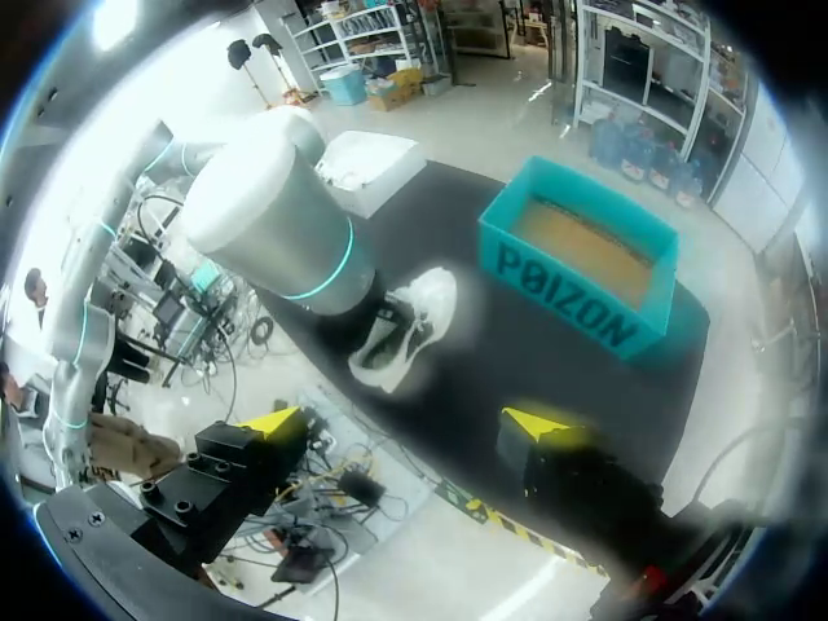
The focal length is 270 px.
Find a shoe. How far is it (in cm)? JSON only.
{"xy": [412, 325], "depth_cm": 47.9}
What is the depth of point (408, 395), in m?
0.53
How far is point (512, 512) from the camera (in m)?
0.38
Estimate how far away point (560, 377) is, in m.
0.47
